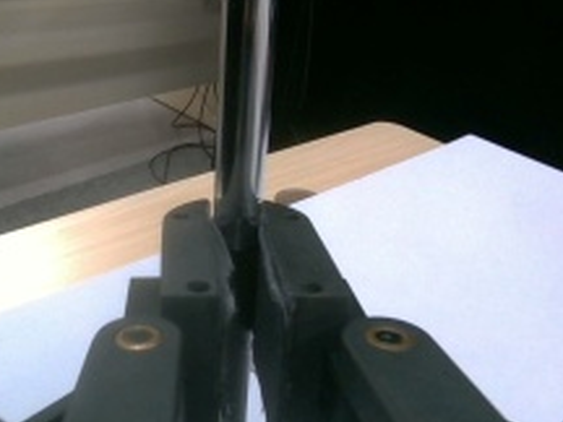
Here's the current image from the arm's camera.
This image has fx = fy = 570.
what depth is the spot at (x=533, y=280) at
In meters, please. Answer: 0.43
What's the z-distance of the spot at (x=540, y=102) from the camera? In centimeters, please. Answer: 119
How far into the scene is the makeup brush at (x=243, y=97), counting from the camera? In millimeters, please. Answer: 90
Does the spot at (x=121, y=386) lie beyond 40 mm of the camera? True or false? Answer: true
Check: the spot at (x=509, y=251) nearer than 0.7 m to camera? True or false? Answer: true
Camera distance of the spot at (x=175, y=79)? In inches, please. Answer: 73
